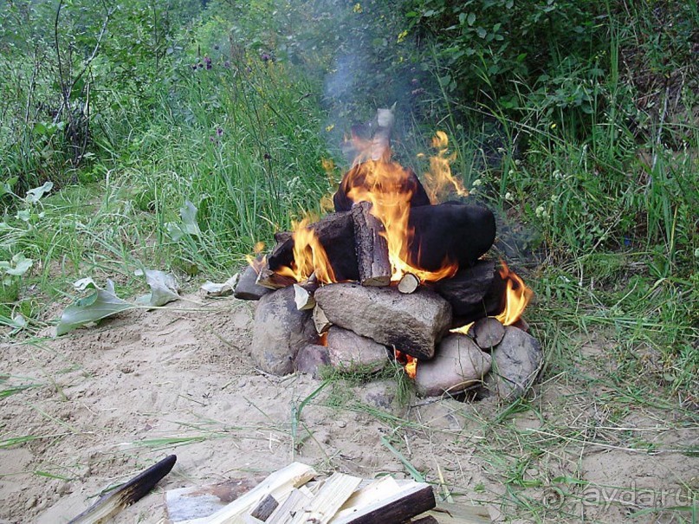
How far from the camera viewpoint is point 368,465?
2693 mm

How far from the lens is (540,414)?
9.98ft

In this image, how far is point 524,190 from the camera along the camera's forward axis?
176 inches

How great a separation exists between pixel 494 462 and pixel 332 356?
957mm

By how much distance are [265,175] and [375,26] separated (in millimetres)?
1362

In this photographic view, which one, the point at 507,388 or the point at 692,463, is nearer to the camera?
the point at 692,463

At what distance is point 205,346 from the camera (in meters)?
3.71

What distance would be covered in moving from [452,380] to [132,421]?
1.51m

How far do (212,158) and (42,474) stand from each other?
9.79 feet

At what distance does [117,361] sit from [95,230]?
5.82 ft

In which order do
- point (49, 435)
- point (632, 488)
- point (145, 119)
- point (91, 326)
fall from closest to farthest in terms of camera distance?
point (632, 488), point (49, 435), point (91, 326), point (145, 119)

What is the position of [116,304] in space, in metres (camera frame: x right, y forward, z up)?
(-1.44, 4.06, -0.26)

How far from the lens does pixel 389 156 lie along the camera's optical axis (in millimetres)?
3773

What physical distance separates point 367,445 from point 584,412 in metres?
1.04

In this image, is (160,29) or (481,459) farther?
(160,29)

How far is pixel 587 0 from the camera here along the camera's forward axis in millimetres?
4410

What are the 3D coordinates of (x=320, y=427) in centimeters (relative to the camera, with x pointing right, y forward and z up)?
(-13, 289, -73)

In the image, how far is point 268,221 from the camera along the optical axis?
184 inches

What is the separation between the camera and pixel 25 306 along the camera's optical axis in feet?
14.3

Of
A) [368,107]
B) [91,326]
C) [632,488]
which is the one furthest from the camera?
[368,107]

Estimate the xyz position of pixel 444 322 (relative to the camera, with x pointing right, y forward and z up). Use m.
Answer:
(0.46, 3.21, -0.30)

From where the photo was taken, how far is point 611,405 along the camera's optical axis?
3.06 m

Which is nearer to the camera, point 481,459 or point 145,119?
point 481,459
